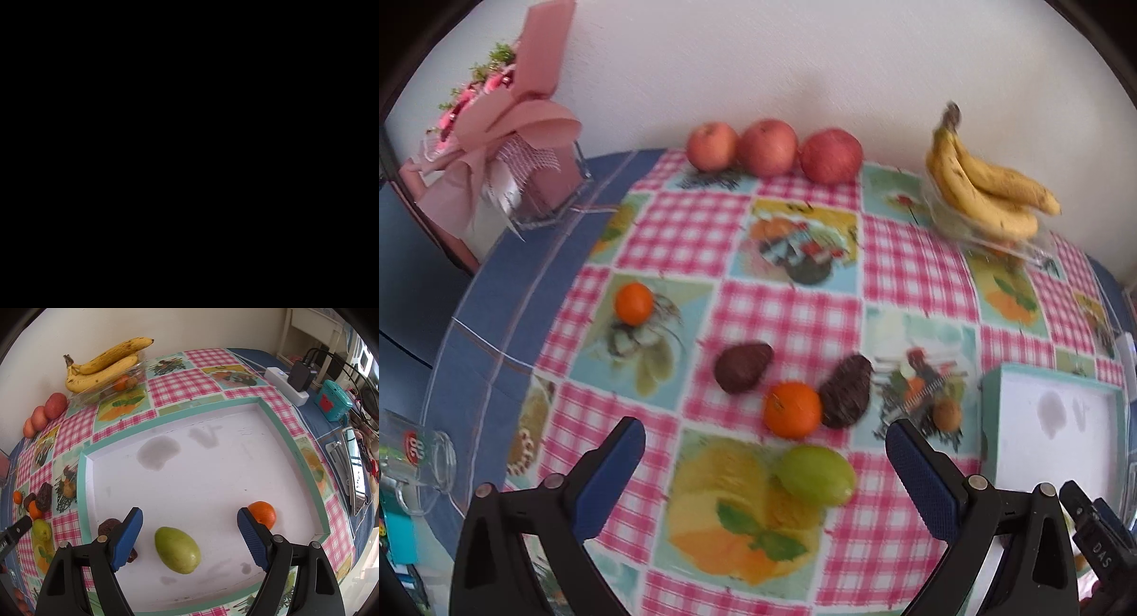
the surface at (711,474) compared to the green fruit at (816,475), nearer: the green fruit at (816,475)
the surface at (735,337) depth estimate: 23.3 cm
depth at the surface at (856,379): 18.9 cm
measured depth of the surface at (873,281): 24.8 cm
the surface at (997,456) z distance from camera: 14.6 cm
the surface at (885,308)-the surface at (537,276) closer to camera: the surface at (885,308)
